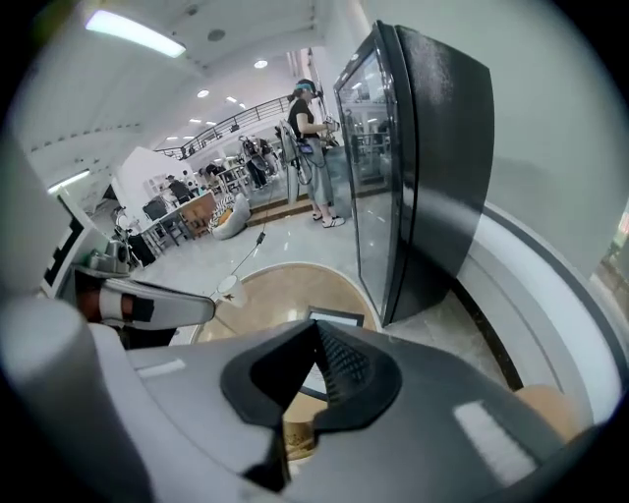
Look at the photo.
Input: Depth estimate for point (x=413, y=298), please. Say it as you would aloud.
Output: fifty-seven centimetres
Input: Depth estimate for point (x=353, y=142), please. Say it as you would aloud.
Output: forty-six centimetres
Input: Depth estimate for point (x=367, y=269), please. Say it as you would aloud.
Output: seventy-five centimetres
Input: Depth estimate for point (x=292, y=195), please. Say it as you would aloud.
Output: one hundred forty-five centimetres
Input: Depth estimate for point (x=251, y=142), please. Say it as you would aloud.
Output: two hundred eighty-two centimetres
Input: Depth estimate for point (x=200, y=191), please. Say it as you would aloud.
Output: two hundred twenty-eight centimetres
